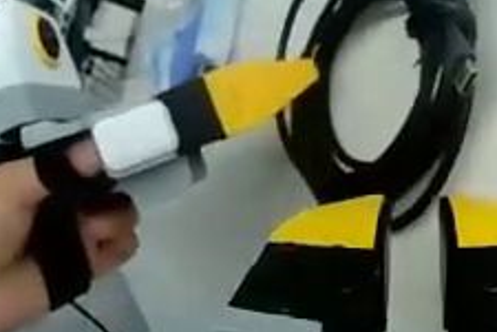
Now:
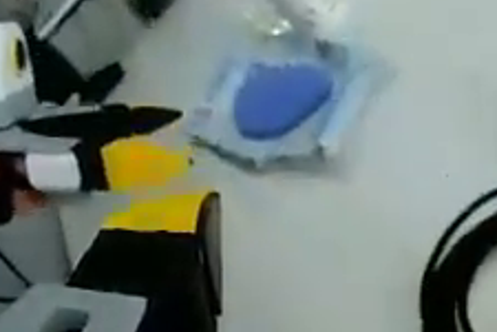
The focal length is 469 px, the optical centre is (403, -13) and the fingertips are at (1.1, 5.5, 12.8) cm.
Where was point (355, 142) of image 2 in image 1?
[240, 41]
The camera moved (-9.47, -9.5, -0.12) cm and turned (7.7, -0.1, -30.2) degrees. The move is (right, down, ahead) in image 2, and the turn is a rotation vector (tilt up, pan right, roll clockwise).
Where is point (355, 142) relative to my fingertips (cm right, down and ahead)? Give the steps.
Same point in image 1: (240, 41)
Lens distortion: small
Corrected for the turn = (240, 41) rotated by (-7.7, 0.1, 30.2) degrees = (218, 12)
Disparity in x = 218 - 355 = -137 px
Pixels from centre = 218 - 403 = -185 px
Depth = (focal length × move right - pixels from centre × move ahead) / disparity = (469 × (-9.47) - (-185) × (-0.12)) / (-137) = (-4441.43 - 22.2) / (-137) = -4463.63 / (-137) = 32.6 cm
Right of the camera ≈ -3.5 cm
Down from the camera ≈ 11.3 cm
From the fingertips = (right, down, depth) - fingertips = (-3.5, 11.3, 32.6) - (1.1, 5.5, 12.8) = (-4.6, 5.8, 19.8) cm
Is that point where the fingertips would close? no
